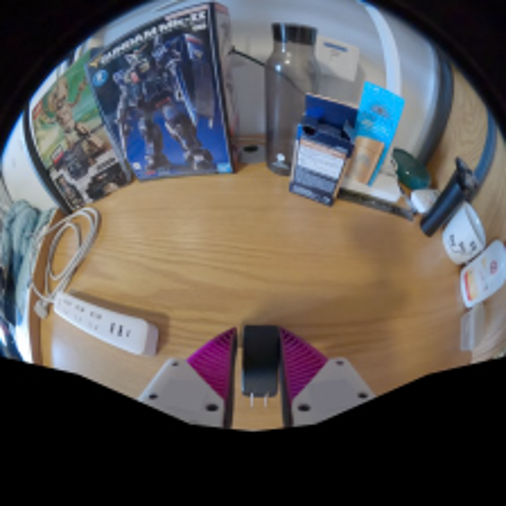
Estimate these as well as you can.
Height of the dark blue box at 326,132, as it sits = 0.142 m
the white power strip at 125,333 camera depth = 0.171 m
